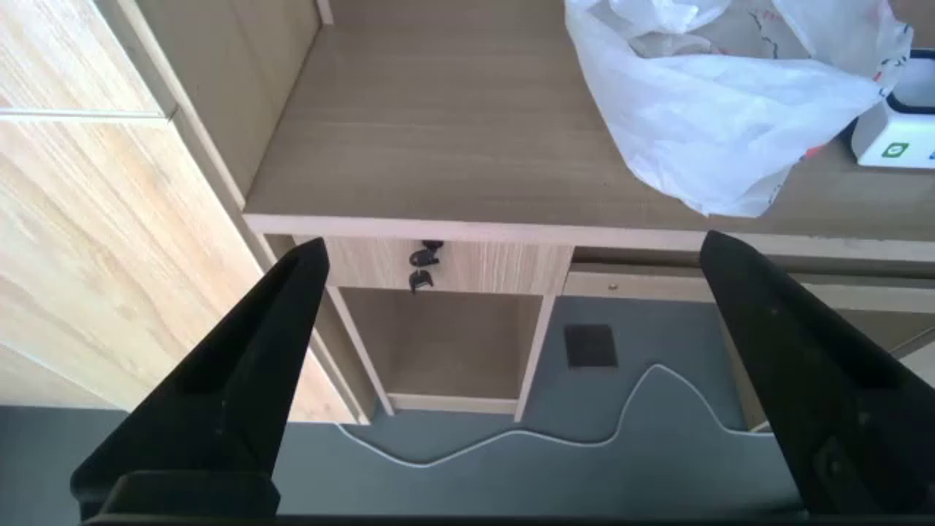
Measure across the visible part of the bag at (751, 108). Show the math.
True size ≈ 27.8 cm
Edges: (599, 108), (883, 108)
Apparent size = 883 - 599 = 284 px
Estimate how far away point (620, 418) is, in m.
1.067
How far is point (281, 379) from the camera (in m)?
0.102
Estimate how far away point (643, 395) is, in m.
1.097
